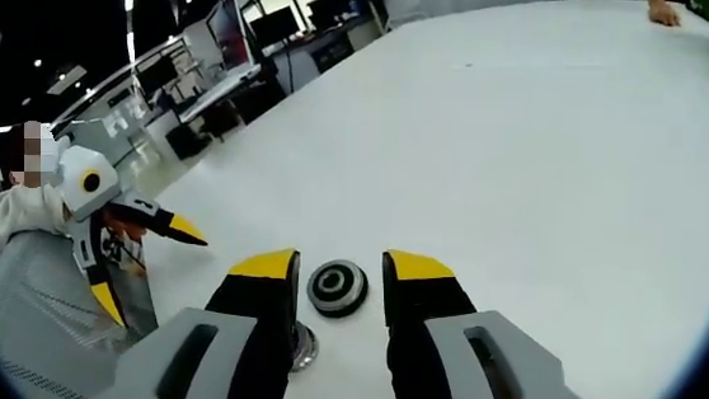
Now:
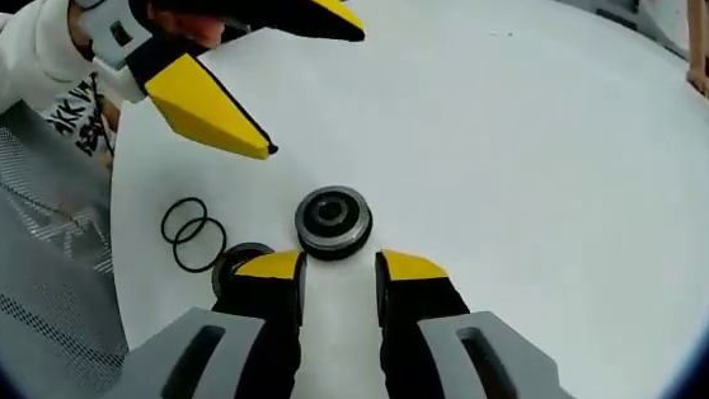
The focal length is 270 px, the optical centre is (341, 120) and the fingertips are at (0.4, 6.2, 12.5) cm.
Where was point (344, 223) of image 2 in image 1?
[344, 287]
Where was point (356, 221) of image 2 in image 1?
[352, 284]
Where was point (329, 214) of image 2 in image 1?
[331, 283]
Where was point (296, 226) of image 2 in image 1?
[309, 298]
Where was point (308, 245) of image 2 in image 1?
[321, 310]
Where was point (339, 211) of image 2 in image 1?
[338, 279]
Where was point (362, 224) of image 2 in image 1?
[358, 285]
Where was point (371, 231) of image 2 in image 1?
[368, 289]
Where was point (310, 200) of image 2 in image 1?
[316, 276]
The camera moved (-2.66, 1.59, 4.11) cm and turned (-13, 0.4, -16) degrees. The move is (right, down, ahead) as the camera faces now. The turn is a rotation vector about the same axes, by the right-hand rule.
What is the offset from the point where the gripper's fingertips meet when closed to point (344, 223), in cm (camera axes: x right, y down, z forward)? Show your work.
In image 1: (344, 287)
Lens distortion: too large to triangulate
Depth ~ 13.3 cm
Right of the camera ~ 0.2 cm
Down from the camera ~ 5.3 cm
From the fingertips = (right, down, depth) - fingertips = (0.2, 5.3, 13.3) - (0.4, 6.2, 12.5) = (-0.2, -0.9, 0.8) cm
Would the fingertips close on that exact spot? maybe
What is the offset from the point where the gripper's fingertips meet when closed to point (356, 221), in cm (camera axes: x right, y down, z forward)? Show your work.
In image 1: (352, 284)
Lens distortion: too large to triangulate
Depth ~ 13.4 cm
Right of the camera ~ 0.8 cm
Down from the camera ~ 5.3 cm
From the fingertips = (right, down, depth) - fingertips = (0.8, 5.3, 13.4) - (0.4, 6.2, 12.5) = (0.4, -0.9, 0.9) cm
Would the fingertips close on that exact spot? maybe
